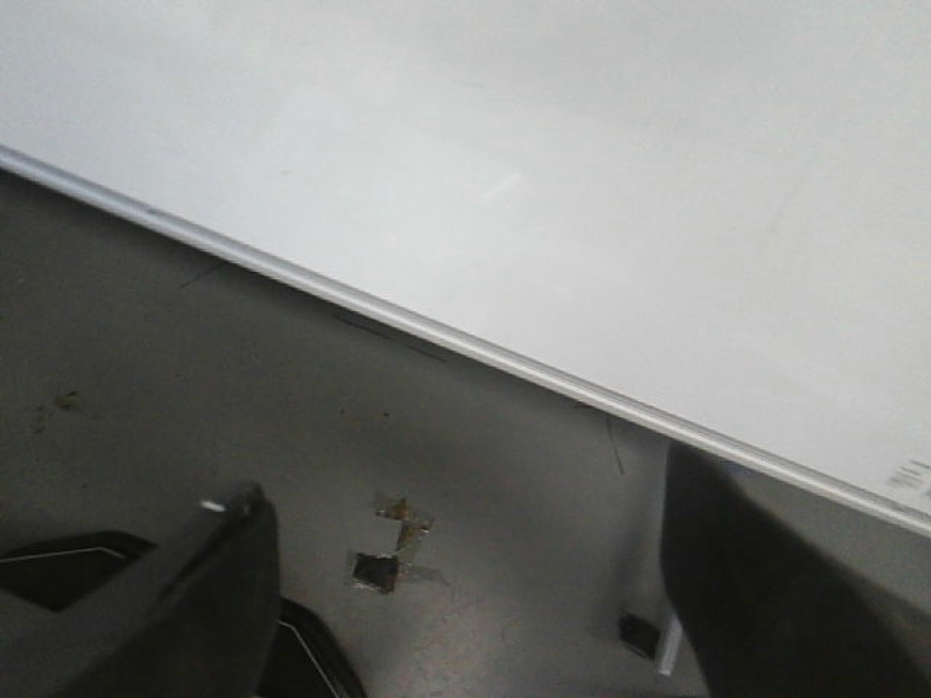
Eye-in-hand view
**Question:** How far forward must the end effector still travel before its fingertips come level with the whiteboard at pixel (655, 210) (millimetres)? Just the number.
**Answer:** 279

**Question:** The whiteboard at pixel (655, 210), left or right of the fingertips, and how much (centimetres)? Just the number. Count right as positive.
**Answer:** 9.7

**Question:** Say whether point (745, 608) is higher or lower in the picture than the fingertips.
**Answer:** lower

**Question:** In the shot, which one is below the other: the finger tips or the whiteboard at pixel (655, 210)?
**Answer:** the finger tips

